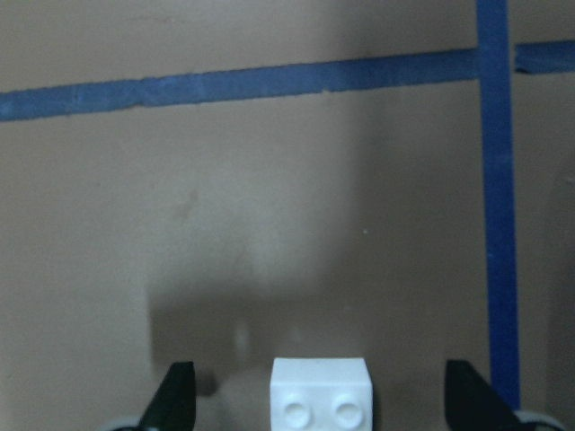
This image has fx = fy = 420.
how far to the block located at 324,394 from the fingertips 2.4 cm
